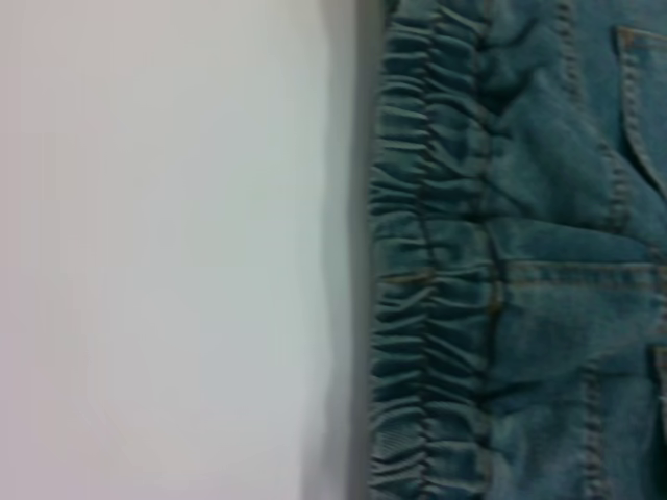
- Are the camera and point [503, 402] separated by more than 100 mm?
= yep
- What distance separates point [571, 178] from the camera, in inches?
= 10.1
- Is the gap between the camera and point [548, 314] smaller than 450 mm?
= yep
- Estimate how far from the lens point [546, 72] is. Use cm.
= 26.9
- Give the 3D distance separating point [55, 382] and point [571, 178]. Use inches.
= 7.9
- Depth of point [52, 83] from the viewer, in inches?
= 7.3
